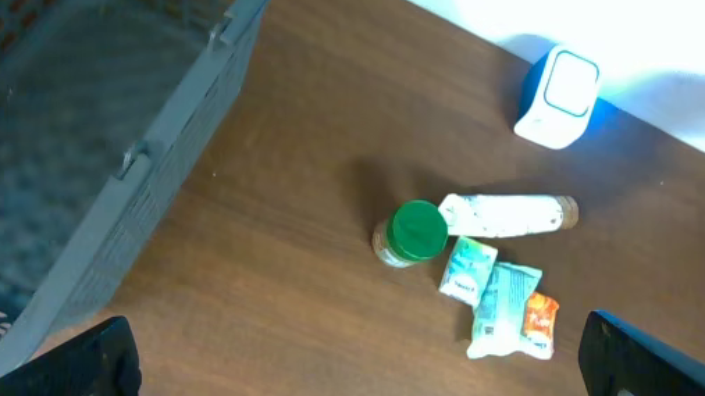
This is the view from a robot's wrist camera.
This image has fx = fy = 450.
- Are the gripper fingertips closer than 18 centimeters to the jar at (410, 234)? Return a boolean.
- false
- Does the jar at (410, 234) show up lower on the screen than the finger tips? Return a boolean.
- false
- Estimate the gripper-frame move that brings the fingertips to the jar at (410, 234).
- right 5.3 centimeters / down 20.2 centimeters / forward 35.4 centimeters
